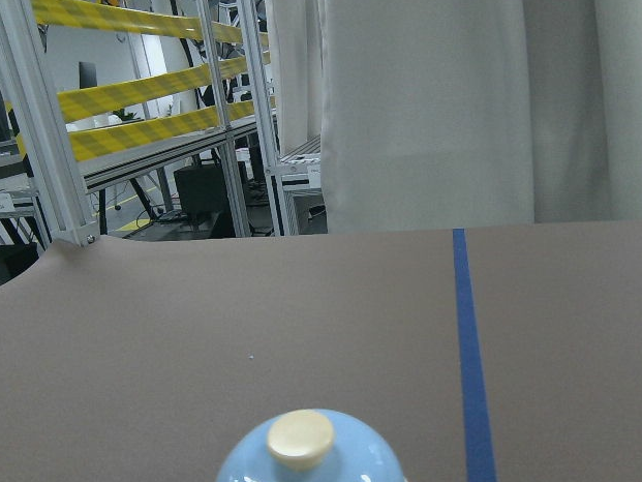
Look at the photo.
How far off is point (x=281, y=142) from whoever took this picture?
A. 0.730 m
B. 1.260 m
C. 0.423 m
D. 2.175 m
B
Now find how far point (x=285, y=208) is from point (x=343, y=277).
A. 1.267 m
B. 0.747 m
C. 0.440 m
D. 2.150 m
B
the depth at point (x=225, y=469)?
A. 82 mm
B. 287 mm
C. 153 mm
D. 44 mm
C
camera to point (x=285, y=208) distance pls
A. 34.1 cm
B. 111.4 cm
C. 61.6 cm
B
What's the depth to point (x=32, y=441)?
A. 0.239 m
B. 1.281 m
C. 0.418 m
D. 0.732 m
A
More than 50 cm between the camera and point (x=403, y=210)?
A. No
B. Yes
B
